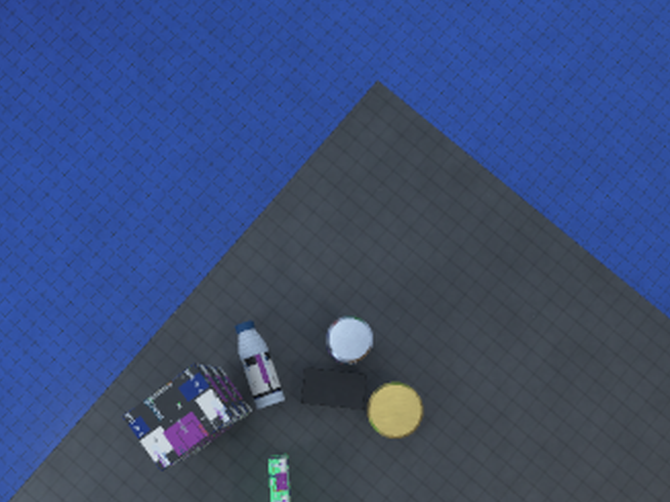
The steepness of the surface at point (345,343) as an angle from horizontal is 1°.
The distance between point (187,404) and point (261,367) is 21.7 centimeters.
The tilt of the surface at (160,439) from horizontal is 0°.
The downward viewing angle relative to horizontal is 80°.
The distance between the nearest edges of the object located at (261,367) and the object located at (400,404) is 12.6 centimeters.
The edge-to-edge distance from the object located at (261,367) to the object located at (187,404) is 1.0 centimeters.
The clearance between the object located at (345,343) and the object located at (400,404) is 4.9 centimeters.
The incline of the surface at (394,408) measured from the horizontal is 0°.
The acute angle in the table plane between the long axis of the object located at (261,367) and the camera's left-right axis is 71°.
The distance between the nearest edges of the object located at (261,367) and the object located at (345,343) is 8.6 centimeters.
